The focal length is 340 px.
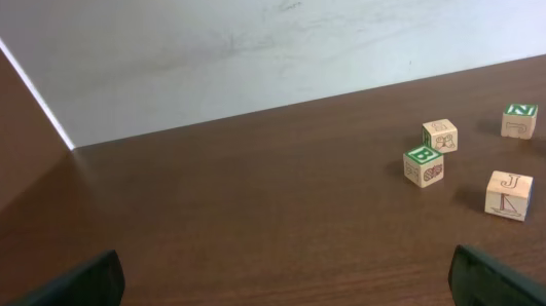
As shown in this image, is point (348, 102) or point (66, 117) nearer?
point (348, 102)

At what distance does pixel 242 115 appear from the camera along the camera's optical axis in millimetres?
655

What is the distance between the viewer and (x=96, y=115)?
69.1cm

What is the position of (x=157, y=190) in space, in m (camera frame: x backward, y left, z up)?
(-0.497, 0.168, -0.055)

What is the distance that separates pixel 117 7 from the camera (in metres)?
0.573

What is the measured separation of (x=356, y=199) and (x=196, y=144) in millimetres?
330

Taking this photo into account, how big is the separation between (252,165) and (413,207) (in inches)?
9.19

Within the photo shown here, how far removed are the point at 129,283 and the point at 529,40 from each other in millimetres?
687

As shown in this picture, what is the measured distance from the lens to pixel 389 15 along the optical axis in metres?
0.535

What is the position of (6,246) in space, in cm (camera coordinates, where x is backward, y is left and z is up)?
(-47.3, 36.4, -12.9)

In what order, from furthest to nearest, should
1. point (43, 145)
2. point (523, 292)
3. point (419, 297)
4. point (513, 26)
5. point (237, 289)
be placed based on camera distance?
point (43, 145) > point (513, 26) > point (237, 289) > point (419, 297) > point (523, 292)

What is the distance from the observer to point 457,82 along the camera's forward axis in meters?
0.537

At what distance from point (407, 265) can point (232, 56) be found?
1.496 ft

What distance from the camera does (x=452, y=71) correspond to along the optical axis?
1.880 feet

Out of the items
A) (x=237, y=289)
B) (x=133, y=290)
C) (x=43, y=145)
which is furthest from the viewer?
(x=43, y=145)

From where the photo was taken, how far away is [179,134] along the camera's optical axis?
655 mm

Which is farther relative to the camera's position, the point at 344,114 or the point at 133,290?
the point at 344,114

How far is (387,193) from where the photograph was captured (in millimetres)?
360

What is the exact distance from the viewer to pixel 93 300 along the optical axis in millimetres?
83

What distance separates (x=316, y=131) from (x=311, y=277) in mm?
268

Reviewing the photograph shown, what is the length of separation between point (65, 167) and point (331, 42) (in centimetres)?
55.7

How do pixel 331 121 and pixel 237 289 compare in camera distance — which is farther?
pixel 331 121

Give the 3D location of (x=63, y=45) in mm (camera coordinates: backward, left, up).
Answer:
(-619, 382, 196)
